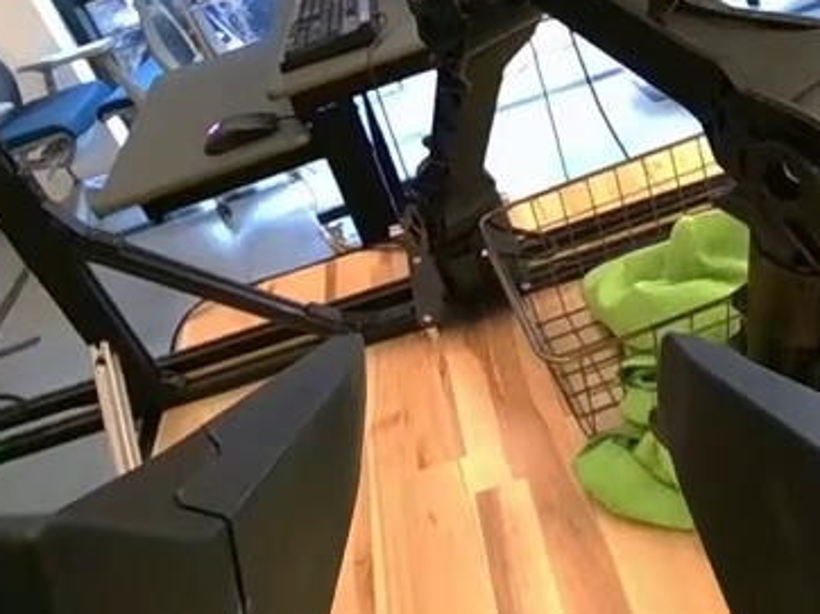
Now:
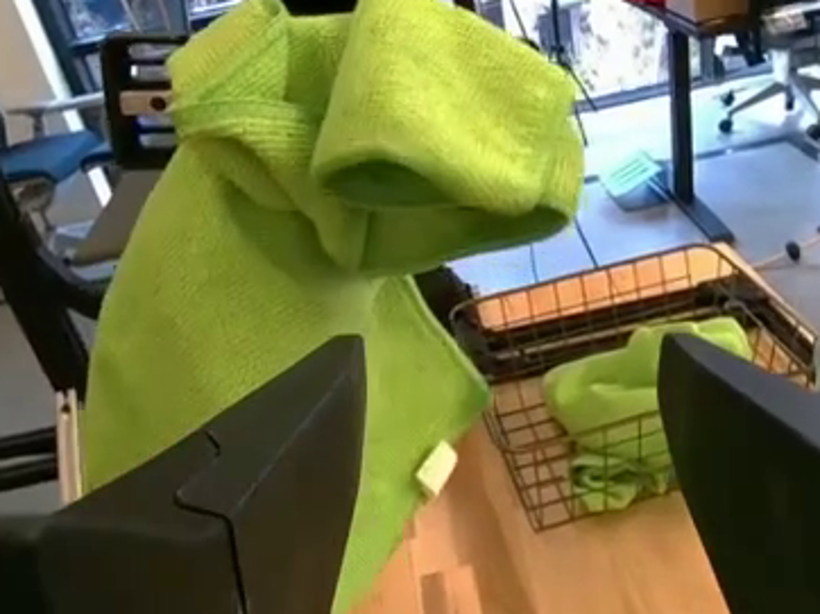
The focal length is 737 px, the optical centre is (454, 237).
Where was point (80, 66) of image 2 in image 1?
[81, 15]
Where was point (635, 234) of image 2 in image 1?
[667, 120]
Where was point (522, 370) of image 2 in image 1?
[560, 274]
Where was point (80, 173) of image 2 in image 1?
[98, 123]
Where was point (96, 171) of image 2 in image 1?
[114, 119]
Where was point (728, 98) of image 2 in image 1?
out of view
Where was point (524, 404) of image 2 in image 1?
[566, 309]
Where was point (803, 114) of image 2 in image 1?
out of view
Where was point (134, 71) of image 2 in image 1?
moved
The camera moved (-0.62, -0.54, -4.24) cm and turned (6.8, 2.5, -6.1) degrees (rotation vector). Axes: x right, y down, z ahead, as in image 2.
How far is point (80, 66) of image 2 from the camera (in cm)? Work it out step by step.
Same point in image 1: (81, 15)
Lens distortion: small
With the camera's turn undone = (81, 15) rotated by (-6.8, -2.5, 6.1) degrees = (73, 64)
Shift in x = 73 − 80 = -7 px, too small to triangulate
Depth by eye ≈ 358.1 cm
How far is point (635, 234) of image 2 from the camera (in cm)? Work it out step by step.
Same point in image 1: (667, 120)
Lens distortion: small
With the camera's turn undone = (667, 120) rotated by (-6.8, -2.5, 6.1) degrees = (637, 230)
Shift in y = 230 − 234 = -4 px, too small to triangulate
Depth by eye ≈ 278.9 cm
